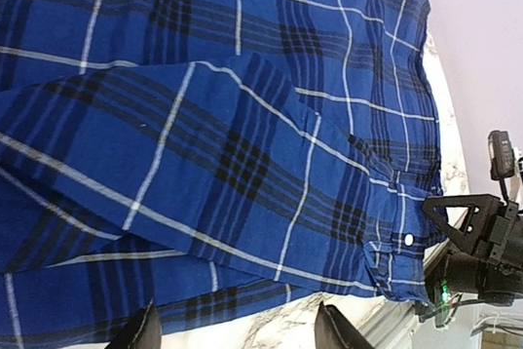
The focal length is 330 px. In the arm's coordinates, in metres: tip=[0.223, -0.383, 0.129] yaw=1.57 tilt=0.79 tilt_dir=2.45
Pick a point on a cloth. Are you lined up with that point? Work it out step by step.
Cloth: at (177, 111)
Where the gripper would land if lowered vertically: (144, 269)
Offset right in the image ≈ 0.015 m
Offset up in the image ≈ 0.090 m
Image right, in the arm's axes = (cos(yaw), sin(yaw)) = (cos(1.57), sin(1.57)) = (0.001, 1.000)
Image up, in the arm's axes = (-sin(yaw), cos(yaw)) = (-1.000, 0.001)
Move = offset right · image right + offset up · image up = 0.015 · (0.001, 1.000) + 0.090 · (-1.000, 0.001) = (-0.090, 0.015) m
Target = tip + move = (0.223, -0.383) + (-0.090, 0.015) = (0.133, -0.368) m
Distance to move = √((-0.090)² + 0.015²) = 0.091 m
Lined up (within 0.02 m)? 0.091 ≥ 0.02, so no
